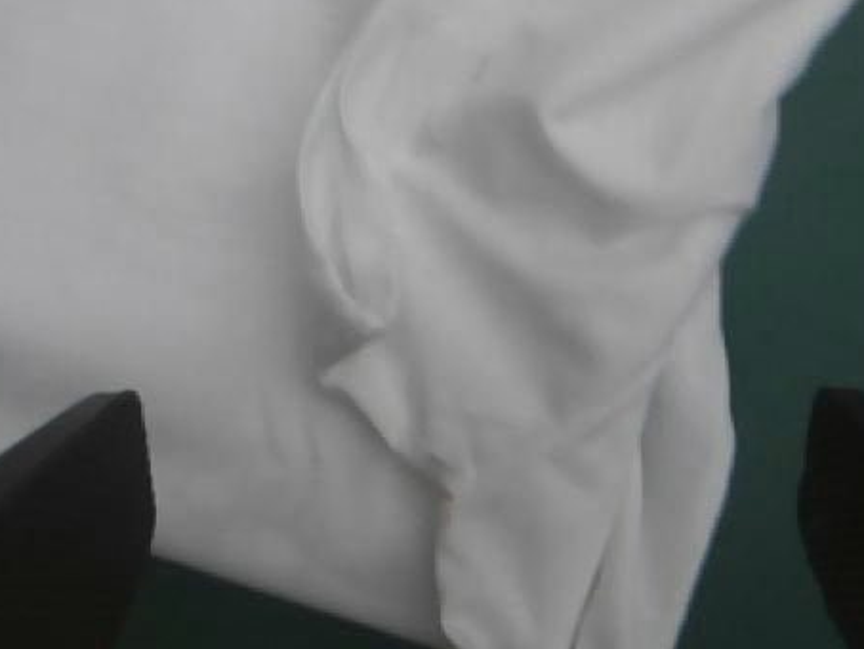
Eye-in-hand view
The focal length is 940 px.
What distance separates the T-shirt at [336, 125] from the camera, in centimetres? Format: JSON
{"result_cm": 20.3}
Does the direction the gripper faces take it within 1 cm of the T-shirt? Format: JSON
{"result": false}
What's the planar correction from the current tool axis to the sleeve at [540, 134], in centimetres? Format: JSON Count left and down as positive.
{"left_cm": -1.4, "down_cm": -2.2}
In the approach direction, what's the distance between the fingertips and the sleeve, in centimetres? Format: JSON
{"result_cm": 7.4}
